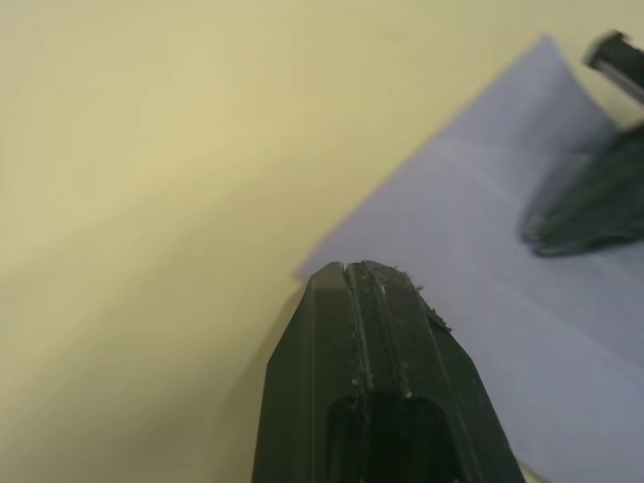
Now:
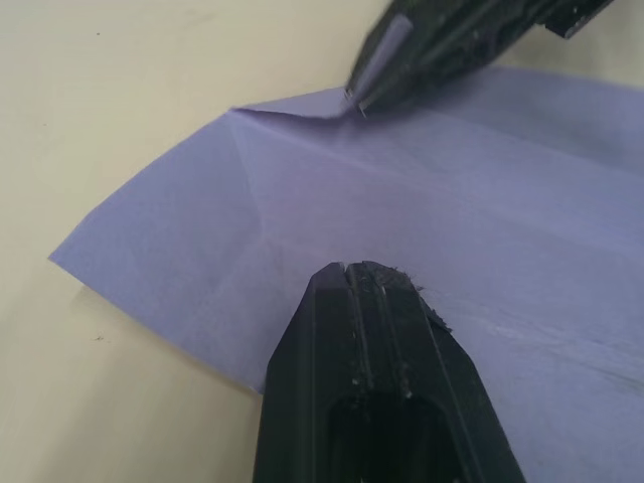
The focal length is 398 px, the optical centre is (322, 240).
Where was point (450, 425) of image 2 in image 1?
on the gripper
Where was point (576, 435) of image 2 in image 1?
out of view
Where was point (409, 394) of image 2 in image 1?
on the gripper
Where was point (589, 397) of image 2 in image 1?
out of view
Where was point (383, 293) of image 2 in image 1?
on the gripper
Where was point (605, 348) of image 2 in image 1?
out of view
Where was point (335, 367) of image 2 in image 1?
on the gripper
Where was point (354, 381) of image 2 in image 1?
on the gripper
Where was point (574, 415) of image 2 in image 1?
out of view
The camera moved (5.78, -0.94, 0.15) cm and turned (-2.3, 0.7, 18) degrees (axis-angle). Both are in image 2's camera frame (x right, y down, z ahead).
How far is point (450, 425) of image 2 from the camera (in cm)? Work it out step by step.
In image 1: it moves with the camera, so can't triangulate
Depth ≈ 5.3 cm
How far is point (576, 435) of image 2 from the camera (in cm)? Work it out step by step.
In image 1: out of view, so can't triangulate
Depth ≈ 8.2 cm
